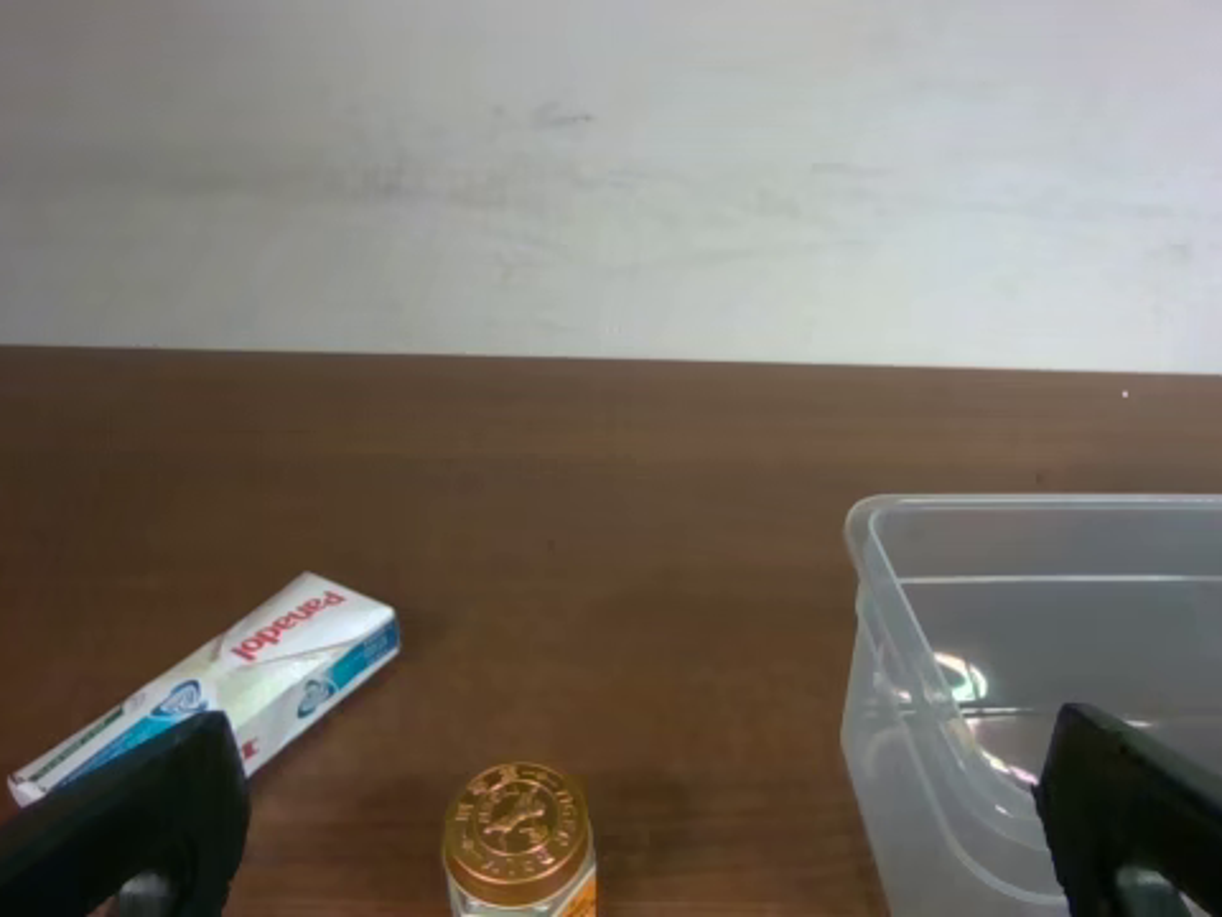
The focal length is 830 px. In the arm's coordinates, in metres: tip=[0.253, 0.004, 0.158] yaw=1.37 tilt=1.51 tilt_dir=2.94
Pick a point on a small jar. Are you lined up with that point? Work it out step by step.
Small jar: pixel (523, 867)
Going straight down, the gripper lands: below the image
Offset right in the image ≈ -0.028 m
Offset up in the image ≈ 0.068 m
Image right, in the arm's axes = (cos(yaw), sin(yaw)) = (cos(1.37), sin(1.37)) = (0.199, 0.980)
Image up, in the arm's axes = (-sin(yaw), cos(yaw)) = (-0.980, 0.199)
Move = offset right × image right + offset up × image up = -0.028 × (0.199, 0.980) + 0.068 × (-0.980, 0.199) = (-0.072, -0.014) m
New position = tip + move = (0.253, 0.004) + (-0.072, -0.014) = (0.181, -0.010) m
Distance to move = √((-0.072)² + (-0.014)²) = 0.073 m
Lined up (within 0.02 m)? 0.073 ≥ 0.02, so no
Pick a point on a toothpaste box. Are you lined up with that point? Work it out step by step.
Toothpaste box: pixel (306, 648)
Going straight down, the gripper lands: below the image
Offset right in the image ≈ -0.125 m
Offset up in the image ≈ 0.168 m
Image right, in the arm's axes = (cos(yaw), sin(yaw)) = (cos(1.37), sin(1.37)) = (0.199, 0.980)
Image up, in the arm's axes = (-sin(yaw), cos(yaw)) = (-0.980, 0.199)
Move = offset right × image right + offset up × image up = -0.125 × (0.199, 0.980) + 0.168 × (-0.980, 0.199) = (-0.190, -0.089) m
New position = tip + move = (0.253, 0.004) + (-0.190, -0.089) = (0.063, -0.085) m
Distance to move = √((-0.190)² + (-0.089)²) = 0.210 m
Lined up (within 0.02 m)? 0.210 ≥ 0.02, so no
